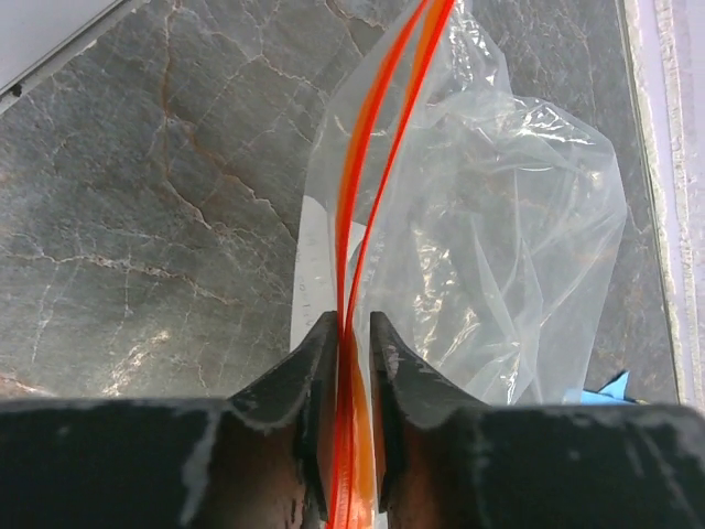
need distance the surface at [203, 248] to the surface at [120, 482]
Report lengths in centimetres. Leave out the unit.
14.0
Estimate the real-world distance between the surface at [56, 316] and the surface at [589, 42]. Report lengths in centimetres. Leave out the unit.
32.9
Is the surface at [120, 482] in front of the surface at [36, 353], as seen from the camera? Yes or no?
yes
Which is at a greater distance from the camera, the surface at [56, 316] or the surface at [589, 42]?
surface at [589, 42]
Judging by depth only, is the surface at [120, 431] nearer to the viewer than the surface at [640, 38]? Yes or no?
yes
distance from camera to the surface at [203, 248] (centimetres)? Leave out the unit.
16.2
how far is the surface at [36, 353] from the surface at [120, 431] in real life
Report lengths in centimetres. Leave out the unit.
13.8
